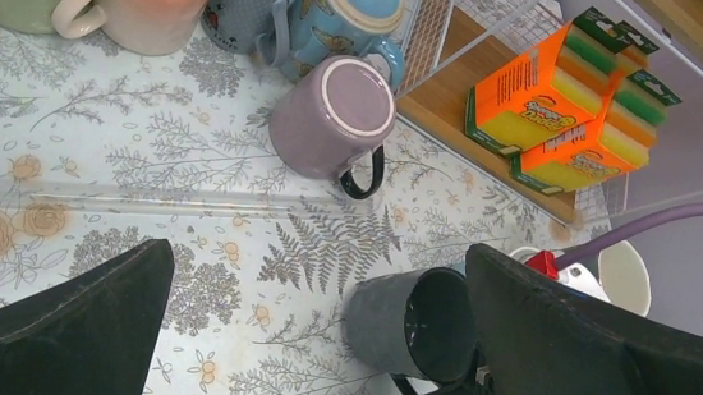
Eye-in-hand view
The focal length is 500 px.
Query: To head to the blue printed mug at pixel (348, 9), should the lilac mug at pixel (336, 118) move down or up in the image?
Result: Up.
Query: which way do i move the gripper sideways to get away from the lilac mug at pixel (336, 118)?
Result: Left.
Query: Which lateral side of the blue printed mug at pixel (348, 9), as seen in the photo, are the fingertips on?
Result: Left.
